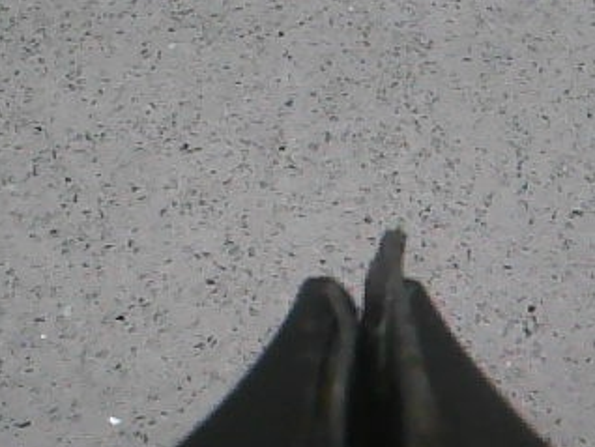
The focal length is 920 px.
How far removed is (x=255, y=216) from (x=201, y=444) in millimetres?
229

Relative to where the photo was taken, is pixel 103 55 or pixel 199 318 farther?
pixel 103 55

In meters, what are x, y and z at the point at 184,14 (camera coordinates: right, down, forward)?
(-0.044, -0.081, 0.352)

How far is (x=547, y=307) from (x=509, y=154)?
60mm

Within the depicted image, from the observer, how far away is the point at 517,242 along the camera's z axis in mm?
307

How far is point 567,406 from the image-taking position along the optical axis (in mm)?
280

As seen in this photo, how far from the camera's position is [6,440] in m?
0.271

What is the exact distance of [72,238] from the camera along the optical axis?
11.92 inches

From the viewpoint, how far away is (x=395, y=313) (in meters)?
0.112

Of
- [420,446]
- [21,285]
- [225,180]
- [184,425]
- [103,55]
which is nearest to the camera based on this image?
[420,446]

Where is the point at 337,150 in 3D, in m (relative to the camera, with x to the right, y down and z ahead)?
(0.014, -0.026, 0.323)

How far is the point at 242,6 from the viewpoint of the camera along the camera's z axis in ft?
1.165

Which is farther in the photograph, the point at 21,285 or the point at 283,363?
the point at 21,285

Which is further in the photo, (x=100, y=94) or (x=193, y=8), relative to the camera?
(x=193, y=8)

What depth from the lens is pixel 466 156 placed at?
32.4 centimetres

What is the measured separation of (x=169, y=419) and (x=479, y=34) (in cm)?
18.6

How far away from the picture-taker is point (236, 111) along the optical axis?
33.0cm

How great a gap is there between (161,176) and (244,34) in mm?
69

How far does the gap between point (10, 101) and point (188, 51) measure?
6.4 centimetres

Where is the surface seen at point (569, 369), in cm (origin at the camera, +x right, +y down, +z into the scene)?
(8.5, 4.5, 28.6)

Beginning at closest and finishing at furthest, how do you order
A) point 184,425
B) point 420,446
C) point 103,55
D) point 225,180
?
1. point 420,446
2. point 184,425
3. point 225,180
4. point 103,55

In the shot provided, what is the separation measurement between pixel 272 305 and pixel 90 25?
0.438 ft

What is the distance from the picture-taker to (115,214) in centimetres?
30.8
